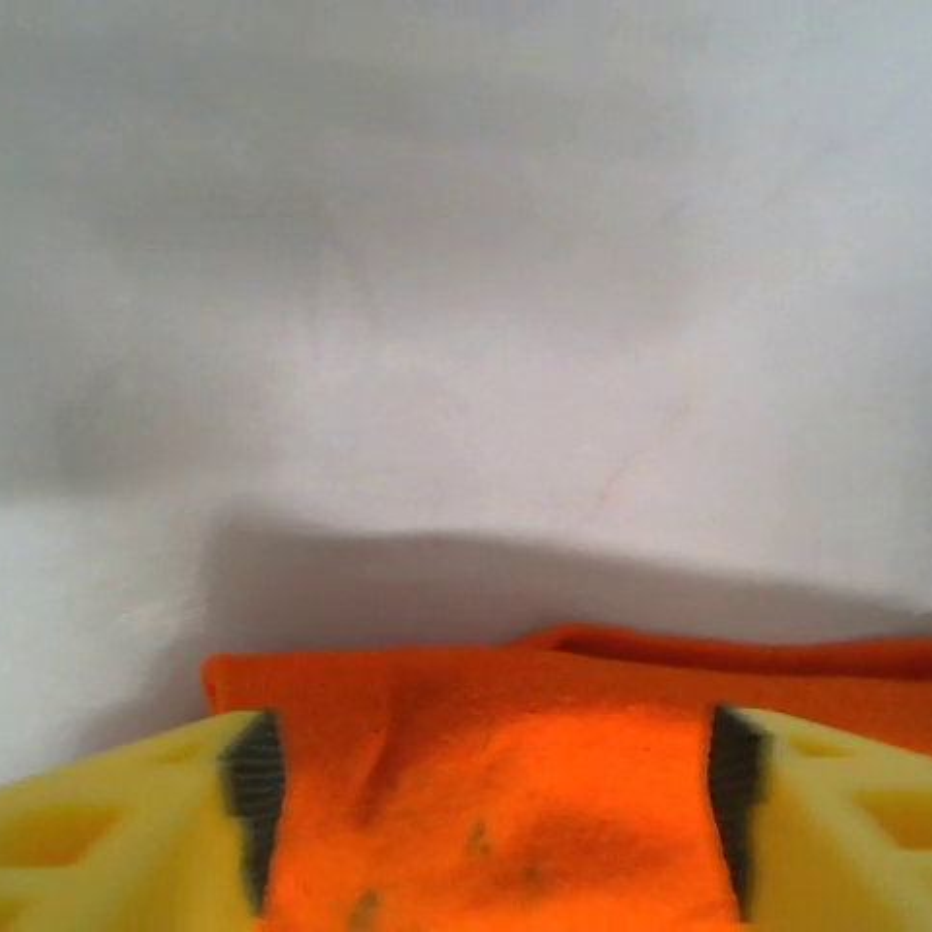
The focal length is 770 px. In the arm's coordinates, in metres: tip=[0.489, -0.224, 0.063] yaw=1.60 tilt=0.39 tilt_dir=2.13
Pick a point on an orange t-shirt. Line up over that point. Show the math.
Orange t-shirt: at (499, 818)
Going straight down, the gripper lands at: (406, 605)
Gap right in the image ~ 0.009 m
Gap up in the image ~ -0.029 m
Image right, in the arm's axes = (cos(yaw), sin(yaw)) = (cos(1.60), sin(1.60)) = (-0.029, 1.000)
Image up, in the arm's axes = (-sin(yaw), cos(yaw)) = (-1.000, -0.029)
Move = gap right * image right + gap up * image up = 0.009 * (-0.029, 1.000) + (-0.029) * (-1.000, -0.029) = (0.029, 0.010) m
Target = tip + move = (0.489, -0.224) + (0.029, 0.010) = (0.518, -0.214) m
Distance to move = sqrt(0.029**2 + 0.010**2) = 0.031 m
Already lined up (within 0.02 m)? 0.031 >= 0.02, so no
